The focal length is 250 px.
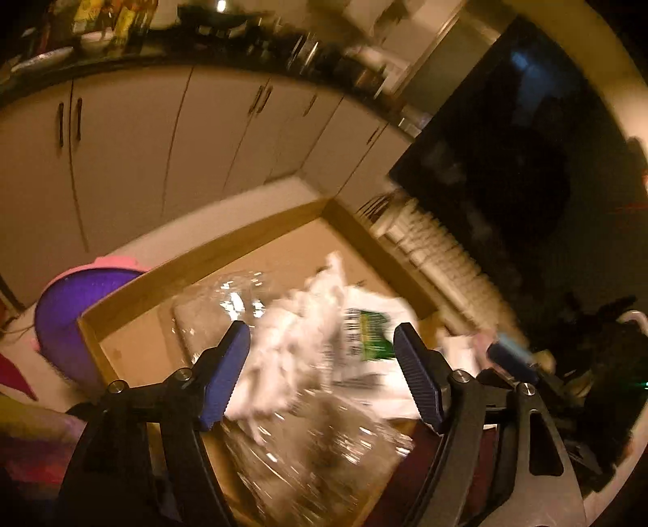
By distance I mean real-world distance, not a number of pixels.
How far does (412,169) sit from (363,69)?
132.7 centimetres

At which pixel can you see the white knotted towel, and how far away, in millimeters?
(292, 337), 140 millimeters

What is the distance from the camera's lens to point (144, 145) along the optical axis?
23.01 inches

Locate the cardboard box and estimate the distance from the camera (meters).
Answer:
(203,260), 0.175 meters

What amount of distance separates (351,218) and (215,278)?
18.4 centimetres

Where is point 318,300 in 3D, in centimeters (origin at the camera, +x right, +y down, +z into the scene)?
(-0.2, 2.3, 17.0)

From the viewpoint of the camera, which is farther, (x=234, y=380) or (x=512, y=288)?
(x=512, y=288)

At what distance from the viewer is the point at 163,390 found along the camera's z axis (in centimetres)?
6.6

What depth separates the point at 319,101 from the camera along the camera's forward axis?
1212 mm

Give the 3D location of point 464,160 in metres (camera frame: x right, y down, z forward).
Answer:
(0.238, -0.175, 0.340)

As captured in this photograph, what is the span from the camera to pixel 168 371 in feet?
0.439

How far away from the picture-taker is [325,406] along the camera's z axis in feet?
0.453

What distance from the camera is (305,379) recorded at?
0.143m

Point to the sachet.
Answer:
(373, 333)

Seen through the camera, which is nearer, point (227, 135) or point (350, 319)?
point (350, 319)

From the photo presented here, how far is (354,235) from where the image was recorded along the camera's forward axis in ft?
1.035

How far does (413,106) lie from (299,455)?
2.201m

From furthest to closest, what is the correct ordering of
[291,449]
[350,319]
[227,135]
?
[227,135]
[350,319]
[291,449]

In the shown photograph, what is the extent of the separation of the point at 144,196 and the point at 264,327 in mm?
932

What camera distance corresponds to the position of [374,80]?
4.111ft

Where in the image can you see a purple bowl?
(69, 300)
